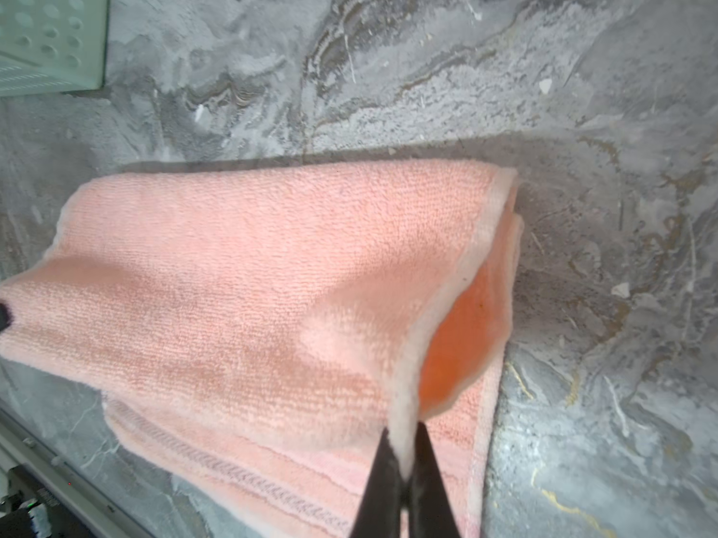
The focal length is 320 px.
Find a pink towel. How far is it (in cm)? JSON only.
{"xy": [274, 310], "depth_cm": 17.5}
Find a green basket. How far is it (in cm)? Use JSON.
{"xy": [33, 19], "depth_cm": 25.4}
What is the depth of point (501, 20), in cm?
14.7
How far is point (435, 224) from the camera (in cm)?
13.6
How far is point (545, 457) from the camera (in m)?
0.142
